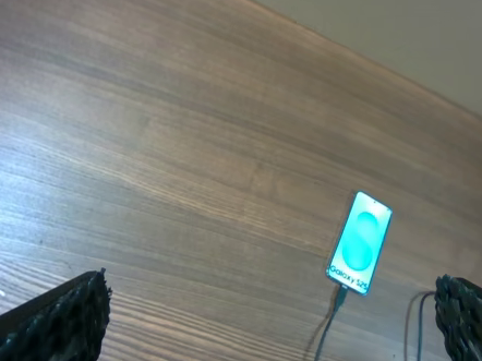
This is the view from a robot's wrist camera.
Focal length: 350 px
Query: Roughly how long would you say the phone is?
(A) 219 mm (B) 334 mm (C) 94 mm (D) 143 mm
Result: D
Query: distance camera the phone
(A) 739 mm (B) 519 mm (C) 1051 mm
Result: B
